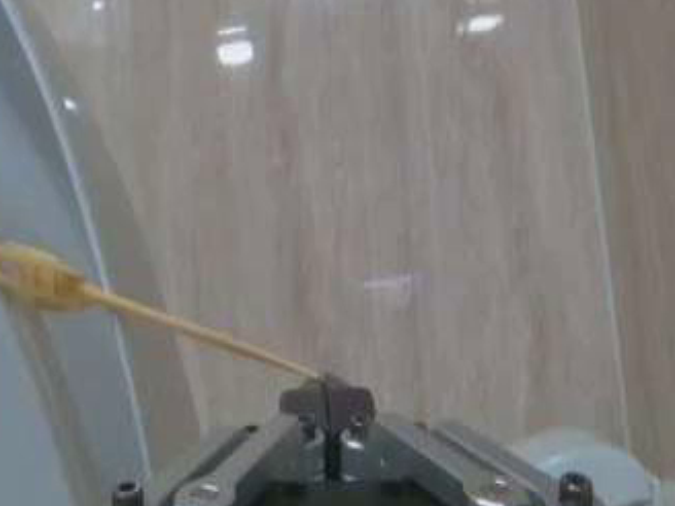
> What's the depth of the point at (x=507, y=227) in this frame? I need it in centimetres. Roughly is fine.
65 cm from the camera.
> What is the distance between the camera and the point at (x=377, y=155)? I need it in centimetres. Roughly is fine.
Looks like 66 cm.
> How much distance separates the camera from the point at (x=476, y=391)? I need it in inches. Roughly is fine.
I'd estimate 25 in.
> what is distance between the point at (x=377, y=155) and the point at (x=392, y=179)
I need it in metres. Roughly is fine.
Somewhere around 0.02 m.
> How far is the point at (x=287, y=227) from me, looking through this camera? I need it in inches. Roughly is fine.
26 in from the camera.
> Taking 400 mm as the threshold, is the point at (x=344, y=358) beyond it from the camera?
Yes
